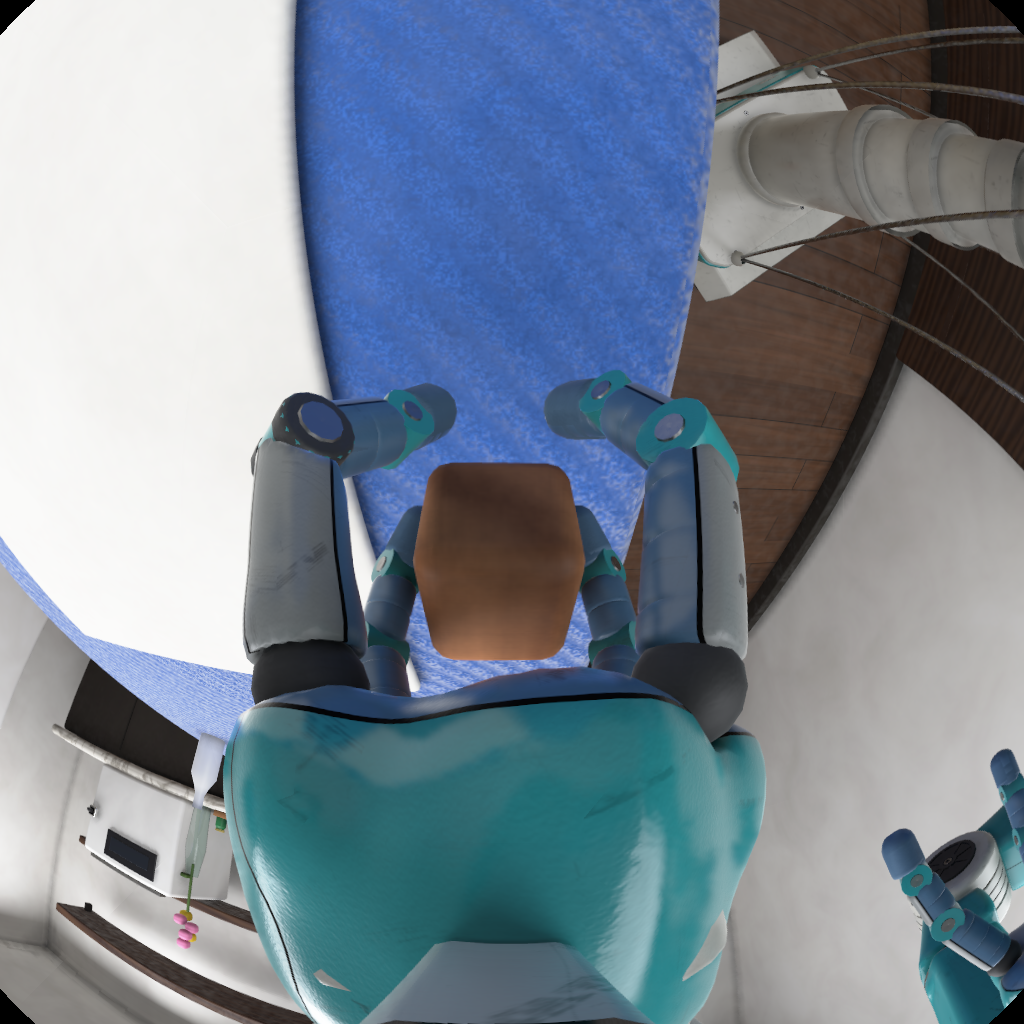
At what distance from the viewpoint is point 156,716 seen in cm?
140.8

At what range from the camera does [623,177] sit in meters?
0.138

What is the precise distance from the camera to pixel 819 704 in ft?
3.919

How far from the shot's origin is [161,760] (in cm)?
125.3

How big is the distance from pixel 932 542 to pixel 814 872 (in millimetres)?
1334

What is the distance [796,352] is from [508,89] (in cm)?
114.3

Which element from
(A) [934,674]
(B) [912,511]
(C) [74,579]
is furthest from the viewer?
(B) [912,511]

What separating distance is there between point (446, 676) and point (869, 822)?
155.8 centimetres

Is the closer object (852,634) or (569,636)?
(569,636)

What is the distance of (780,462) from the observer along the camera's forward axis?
3.822ft

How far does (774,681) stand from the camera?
4.980 feet

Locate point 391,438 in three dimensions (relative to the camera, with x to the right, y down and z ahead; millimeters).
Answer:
(-24, -15, 82)

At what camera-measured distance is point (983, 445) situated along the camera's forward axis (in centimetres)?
57.1

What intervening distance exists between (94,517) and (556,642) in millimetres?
402

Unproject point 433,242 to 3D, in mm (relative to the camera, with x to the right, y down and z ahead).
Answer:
(-35, -120, 159)

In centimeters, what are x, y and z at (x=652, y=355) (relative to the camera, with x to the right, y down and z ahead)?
(7.2, -8.0, 19.8)

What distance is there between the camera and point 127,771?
112.2cm

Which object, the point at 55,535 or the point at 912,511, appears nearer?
the point at 55,535

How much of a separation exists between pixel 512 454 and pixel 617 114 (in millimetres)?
187

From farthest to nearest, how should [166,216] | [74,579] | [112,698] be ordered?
[112,698]
[74,579]
[166,216]

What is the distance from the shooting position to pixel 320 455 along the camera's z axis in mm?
61

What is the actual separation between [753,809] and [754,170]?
0.776m

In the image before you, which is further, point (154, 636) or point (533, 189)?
point (154, 636)
